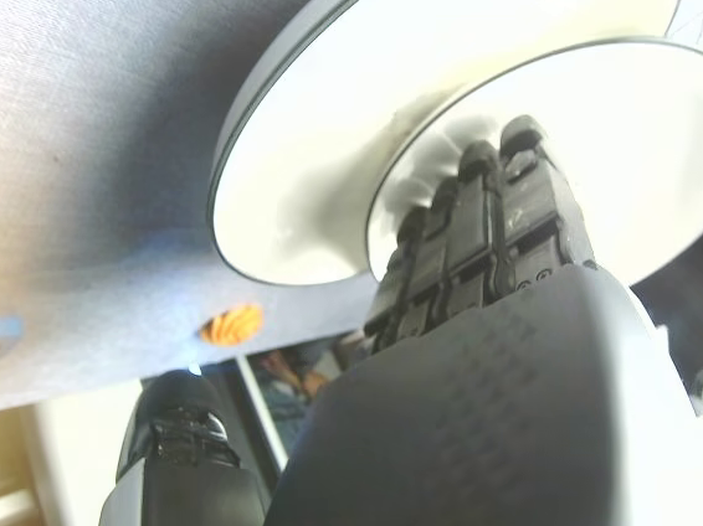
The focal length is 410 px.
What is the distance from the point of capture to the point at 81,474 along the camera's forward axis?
0.461 metres

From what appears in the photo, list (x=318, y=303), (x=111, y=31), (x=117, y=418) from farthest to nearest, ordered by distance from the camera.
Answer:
(x=117, y=418) → (x=318, y=303) → (x=111, y=31)

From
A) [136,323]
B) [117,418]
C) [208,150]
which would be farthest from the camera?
[117,418]

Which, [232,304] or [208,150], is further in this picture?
[232,304]

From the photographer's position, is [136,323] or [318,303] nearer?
[136,323]

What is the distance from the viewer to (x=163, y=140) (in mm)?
132

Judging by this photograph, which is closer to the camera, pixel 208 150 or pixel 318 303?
pixel 208 150

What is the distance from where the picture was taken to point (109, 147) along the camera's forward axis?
0.124 m

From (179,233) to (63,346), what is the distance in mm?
98

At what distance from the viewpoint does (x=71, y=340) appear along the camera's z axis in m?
0.212

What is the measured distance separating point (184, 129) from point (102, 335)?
5.73 inches

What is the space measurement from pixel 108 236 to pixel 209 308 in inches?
4.22

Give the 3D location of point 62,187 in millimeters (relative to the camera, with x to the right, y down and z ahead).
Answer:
(-86, -22, 129)

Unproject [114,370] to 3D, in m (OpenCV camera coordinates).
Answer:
(-0.150, 0.069, 0.271)

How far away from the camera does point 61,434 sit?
18.81 inches

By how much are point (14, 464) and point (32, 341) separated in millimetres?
498

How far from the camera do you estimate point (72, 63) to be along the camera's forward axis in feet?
0.326

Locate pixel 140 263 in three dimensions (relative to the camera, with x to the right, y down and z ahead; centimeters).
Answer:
(-9.0, 0.0, 18.4)

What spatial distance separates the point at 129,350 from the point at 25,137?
0.179 m

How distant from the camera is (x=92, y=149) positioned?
0.123 metres

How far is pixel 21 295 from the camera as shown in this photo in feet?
0.537

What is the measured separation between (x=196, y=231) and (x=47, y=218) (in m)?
0.054

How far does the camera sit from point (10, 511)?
20.42 inches
